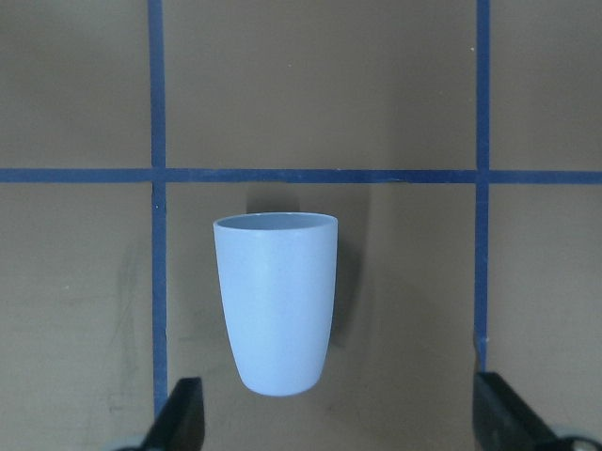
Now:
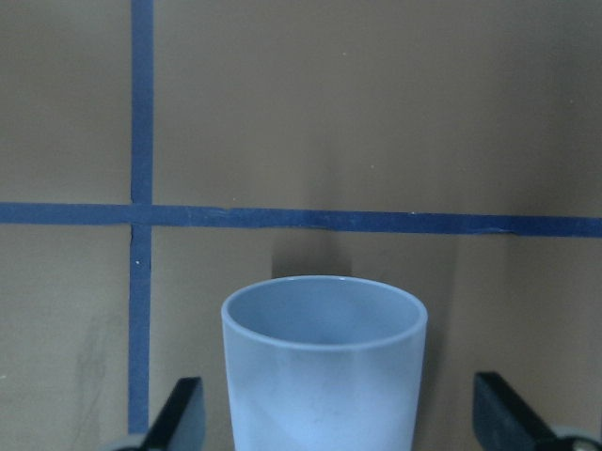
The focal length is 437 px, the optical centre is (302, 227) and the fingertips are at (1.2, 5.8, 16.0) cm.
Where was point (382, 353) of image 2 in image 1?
[308, 239]
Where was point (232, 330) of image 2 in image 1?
[220, 229]
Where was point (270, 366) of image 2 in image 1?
[242, 246]
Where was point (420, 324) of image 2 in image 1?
[333, 224]
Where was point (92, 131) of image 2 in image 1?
[124, 119]
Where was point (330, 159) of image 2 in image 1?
[283, 135]
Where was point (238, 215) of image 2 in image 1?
[223, 174]
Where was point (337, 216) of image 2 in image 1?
[288, 173]
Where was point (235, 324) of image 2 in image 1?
[221, 227]
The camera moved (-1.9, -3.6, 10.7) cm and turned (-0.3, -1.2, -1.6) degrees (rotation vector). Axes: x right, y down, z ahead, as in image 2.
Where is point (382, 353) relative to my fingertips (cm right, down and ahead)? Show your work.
Match in image 1: (308, 239)
Lens distortion: small
Without the rotation = (308, 239) rotated by (0.3, 1.2, 1.6) degrees = (317, 237)
Parallax in y = 237 - 353 = -116 px
Pixels from centre = 237 - 227 = 10 px
Depth = (focal length * move down - pixels from centre * move ahead) / parallax = (437 * (-3.6) - 10 * 10.7) / (-116) = (-1573.2 - 107) / (-116) = -1680.2 / (-116) = 14.5 cm
Right of the camera = (x - centre x) * depth / focal length = (382 - 302) * 14.5 / 437 = 2.7 cm
Down from the camera = (y - centre y) * depth / focal length = (353 - 227) * 14.5 / 437 = 4.2 cm
From the fingertips = (right, down, depth) - fingertips = (2.7, 4.2, 14.5) - (1.2, 5.8, 16.0) = (1.5, -1.6, -1.5) cm
Would closing now pinch that exact spot? maybe
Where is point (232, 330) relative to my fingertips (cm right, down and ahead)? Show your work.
Match in image 1: (220, 229)
Lens distortion: small
Without the rotation = (220, 229) rotated by (0.3, 1.2, 1.6) degrees = (229, 225)
Parallax in y = 225 - 330 = -105 px
Pixels from centre = 225 - 227 = -2 px
Depth = (focal length * move down - pixels from centre * move ahead) / parallax = (437 * (-3.6) - (-2) * 10.7) / (-105) = (-1573.2 - (-21.4)) / (-105) = -1551.8 / (-105) = 14.8 cm
Right of the camera = (x - centre x) * depth / focal length = (232 - 302) * 14.8 / 437 = -2.4 cm
Down from the camera = (y - centre y) * depth / focal length = (330 - 227) * 14.8 / 437 = 3.5 cm
From the fingertips = (right, down, depth) - fingertips = (-2.4, 3.5, 14.8) - (1.2, 5.8, 16.0) = (-3.6, -2.3, -1.2) cm
Would closing now pinch that exact spot? no
